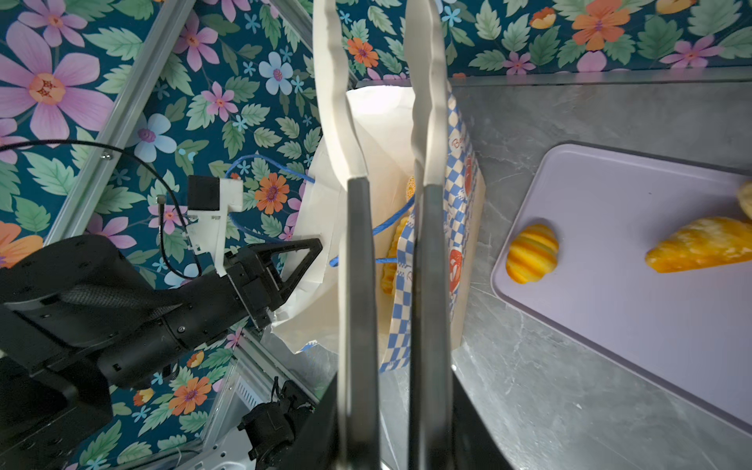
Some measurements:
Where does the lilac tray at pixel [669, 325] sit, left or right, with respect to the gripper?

Right, as far as I can tell.

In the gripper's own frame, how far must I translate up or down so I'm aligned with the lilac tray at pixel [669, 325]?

Go 17.1 centimeters down.

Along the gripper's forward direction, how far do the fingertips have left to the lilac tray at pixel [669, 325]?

Something like 18.2 centimeters.

